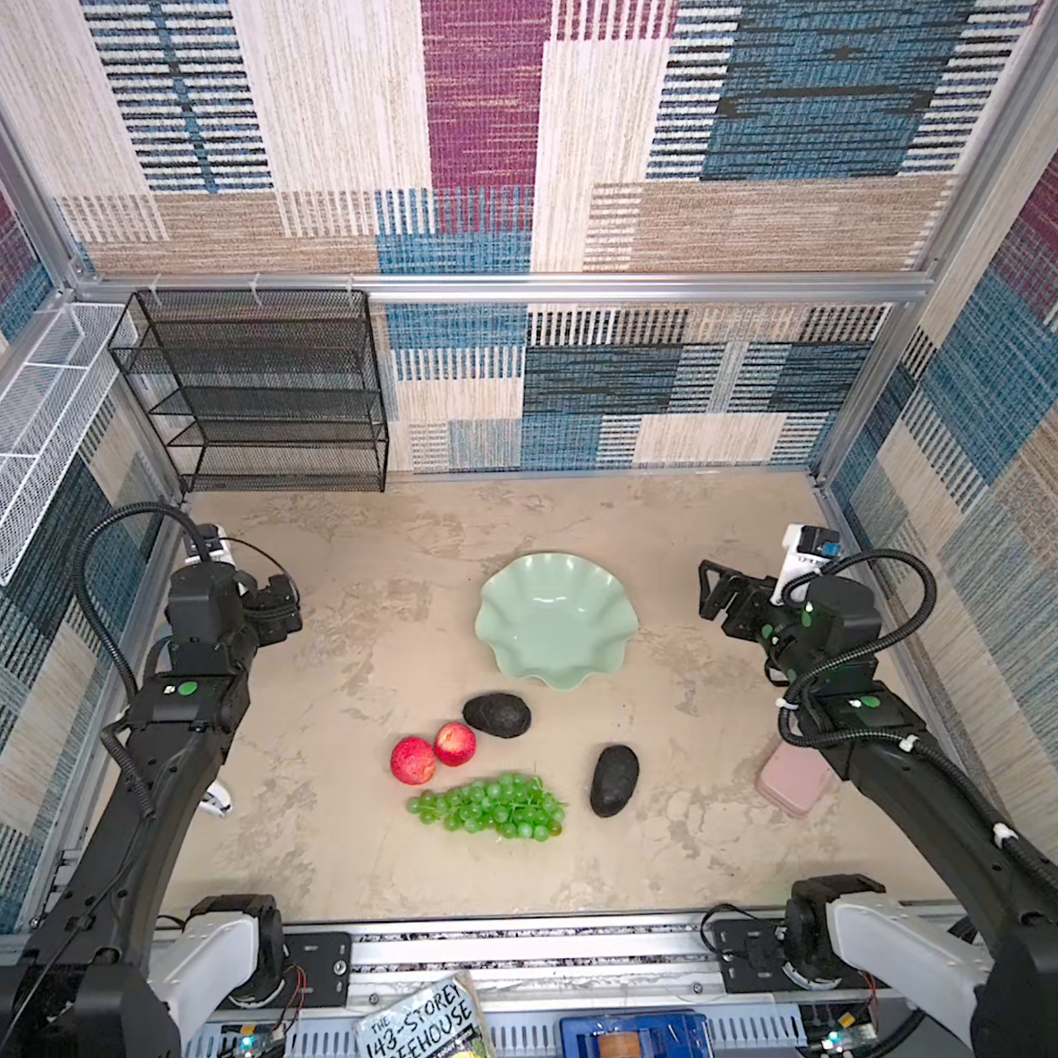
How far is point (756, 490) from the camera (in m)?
1.227
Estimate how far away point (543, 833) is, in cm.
81.2
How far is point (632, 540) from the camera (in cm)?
114.2
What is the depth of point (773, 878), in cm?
81.3
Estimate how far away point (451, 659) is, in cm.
100.4
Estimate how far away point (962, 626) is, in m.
0.938
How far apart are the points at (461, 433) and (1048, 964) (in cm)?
98.8
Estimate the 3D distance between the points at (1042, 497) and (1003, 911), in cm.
56.1
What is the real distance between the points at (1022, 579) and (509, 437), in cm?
76.0
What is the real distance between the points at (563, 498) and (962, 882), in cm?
80.7
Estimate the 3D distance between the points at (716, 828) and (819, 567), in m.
0.364
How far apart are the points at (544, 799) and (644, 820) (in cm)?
13.4
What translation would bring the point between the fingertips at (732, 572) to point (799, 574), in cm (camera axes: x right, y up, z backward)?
2.8, 0.3, 11.6
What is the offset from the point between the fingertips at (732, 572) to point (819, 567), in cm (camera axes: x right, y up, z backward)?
4.1, 1.1, 13.2
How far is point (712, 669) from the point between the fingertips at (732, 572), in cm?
21.4
